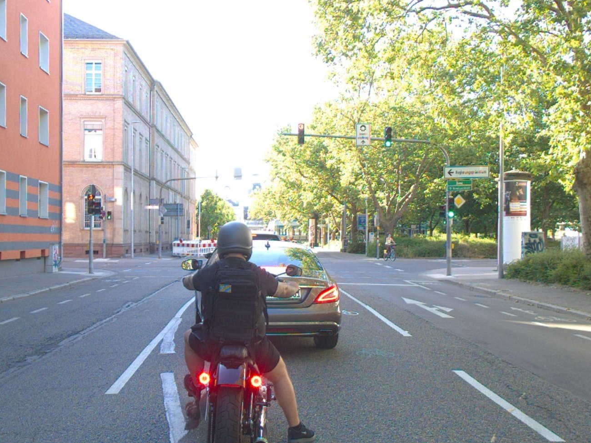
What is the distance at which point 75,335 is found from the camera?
38.9 ft

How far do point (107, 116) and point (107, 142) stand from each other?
1.67m

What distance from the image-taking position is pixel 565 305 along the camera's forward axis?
17.1m

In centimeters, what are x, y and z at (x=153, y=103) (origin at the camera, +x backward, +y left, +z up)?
(-6039, 1171, 925)

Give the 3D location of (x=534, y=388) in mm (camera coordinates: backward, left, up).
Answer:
(-7721, -2495, -1664)

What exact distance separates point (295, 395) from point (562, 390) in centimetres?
366

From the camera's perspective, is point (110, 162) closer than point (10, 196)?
No

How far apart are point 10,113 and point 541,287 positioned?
58.6ft

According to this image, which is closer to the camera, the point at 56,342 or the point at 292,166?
the point at 56,342

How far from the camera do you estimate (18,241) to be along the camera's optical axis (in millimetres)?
25387

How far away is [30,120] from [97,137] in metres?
21.7

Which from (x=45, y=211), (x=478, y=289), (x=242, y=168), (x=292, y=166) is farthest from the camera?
(x=292, y=166)

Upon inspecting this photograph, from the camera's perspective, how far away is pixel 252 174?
2038 inches

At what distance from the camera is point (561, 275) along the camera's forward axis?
2203 cm

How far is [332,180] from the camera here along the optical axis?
70349 mm

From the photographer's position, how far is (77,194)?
47.7m

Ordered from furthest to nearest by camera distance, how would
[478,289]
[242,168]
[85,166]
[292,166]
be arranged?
1. [292,166]
2. [242,168]
3. [85,166]
4. [478,289]

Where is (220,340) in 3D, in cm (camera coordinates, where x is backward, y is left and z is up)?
(-486, 50, -76)

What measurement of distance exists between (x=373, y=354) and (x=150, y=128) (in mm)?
52682

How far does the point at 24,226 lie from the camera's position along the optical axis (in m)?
26.2

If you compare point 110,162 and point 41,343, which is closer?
point 41,343

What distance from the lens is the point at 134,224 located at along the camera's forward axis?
53.4 m

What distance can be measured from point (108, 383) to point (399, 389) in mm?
3052
